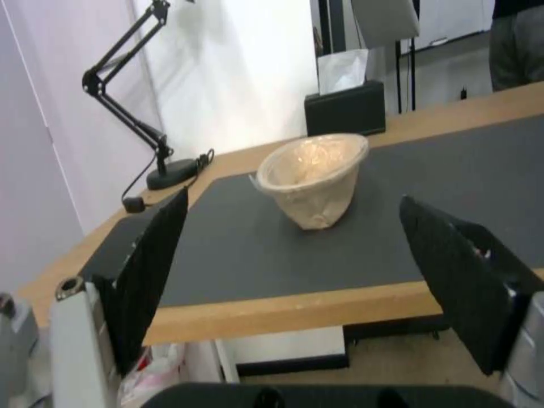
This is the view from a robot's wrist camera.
[request] what is the distance from camera to the spot at pixel (164, 96) minus the distance to the spot at pixel (339, 111)
Give it in centimetres. Format: JSON
[reply] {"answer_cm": 19.5}
[request] what is the distance from camera to the spot at pixel (323, 68) minus the distance to the spot at pixel (448, 163)
Give it in centimetres. Format: JSON
[reply] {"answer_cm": 25.5}
[request] what is the distance from camera to the spot at pixel (386, 33) minus the distance to the spot at pixel (431, 135)
Give it in centimetres. Format: JSON
[reply] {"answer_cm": 120.1}
[request] Estimate how far from the lens the spot at pixel (314, 313) is. Give it in centimetres. Format: JSON
[reply] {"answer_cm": 28.3}
[request] Determine the distance from the spot at pixel (323, 68) to the spot at pixel (386, 33). Give it in centimetres. Format: JSON
[reply] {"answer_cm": 136.5}
